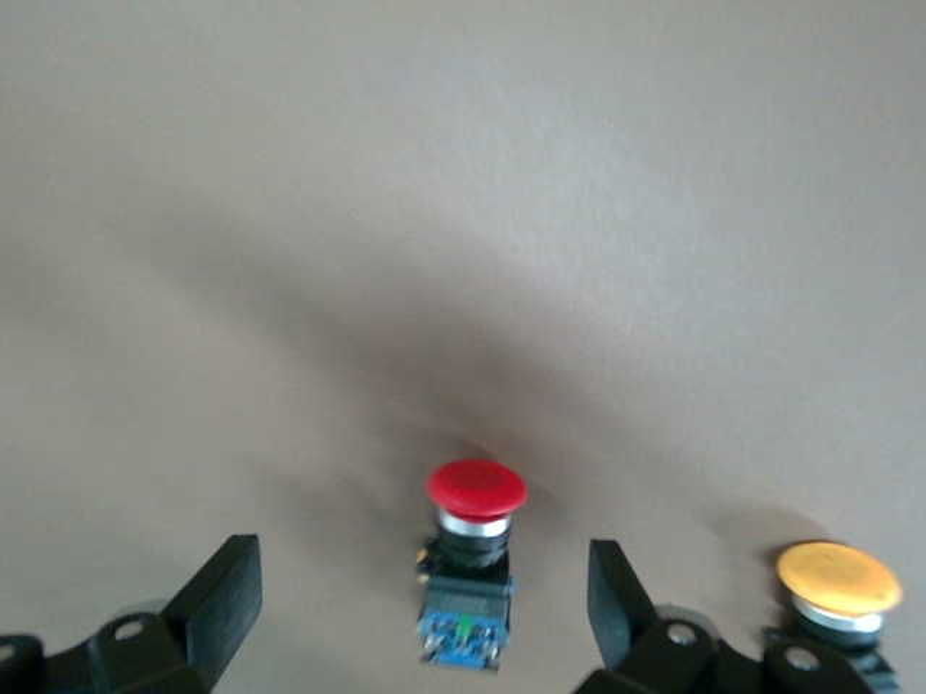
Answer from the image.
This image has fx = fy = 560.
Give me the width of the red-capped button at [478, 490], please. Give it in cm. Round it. Maybe 4 centimeters.
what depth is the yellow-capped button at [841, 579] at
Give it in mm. Approximately 213 millimeters.
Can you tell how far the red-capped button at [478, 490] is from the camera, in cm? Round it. It's about 22 centimeters away.
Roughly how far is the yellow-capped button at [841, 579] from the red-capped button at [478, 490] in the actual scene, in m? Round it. Just about 0.14 meters.
